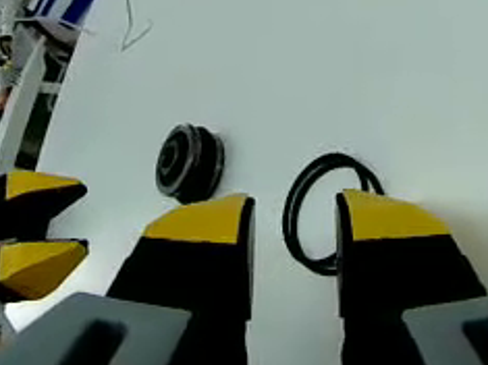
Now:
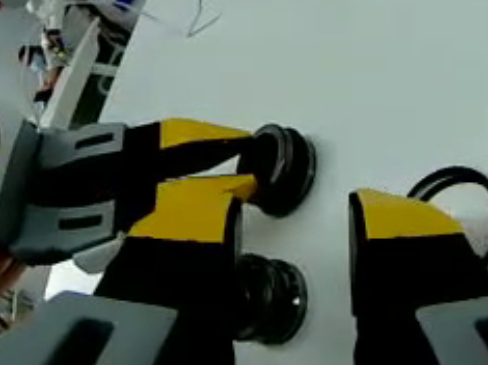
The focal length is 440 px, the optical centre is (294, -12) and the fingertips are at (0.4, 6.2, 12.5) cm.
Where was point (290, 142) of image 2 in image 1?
[199, 139]
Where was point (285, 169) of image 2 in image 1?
[194, 163]
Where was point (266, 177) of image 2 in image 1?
[179, 173]
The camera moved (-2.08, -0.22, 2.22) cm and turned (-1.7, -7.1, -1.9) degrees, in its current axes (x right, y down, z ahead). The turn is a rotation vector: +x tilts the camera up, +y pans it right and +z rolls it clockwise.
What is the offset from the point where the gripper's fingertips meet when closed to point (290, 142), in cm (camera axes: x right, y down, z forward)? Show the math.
In image 1: (199, 139)
Lens distortion: too large to triangulate
Depth: about 19.1 cm
Right of the camera: about -0.2 cm
Down from the camera: about 7.0 cm
Offset = (right, down, depth) - fingertips = (-0.2, 7.0, 19.1) - (0.4, 6.2, 12.5) = (-0.6, 0.8, 6.6) cm
Between the fingers? no
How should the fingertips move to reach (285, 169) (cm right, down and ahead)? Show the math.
In image 1: (194, 163)
Lens distortion: too large to triangulate
Depth: about 18.3 cm
Right of the camera: about -0.4 cm
Down from the camera: about 8.0 cm
Offset = (right, down, depth) - fingertips = (-0.4, 8.0, 18.3) - (0.4, 6.2, 12.5) = (-0.8, 1.8, 5.8) cm
Between the fingers? no
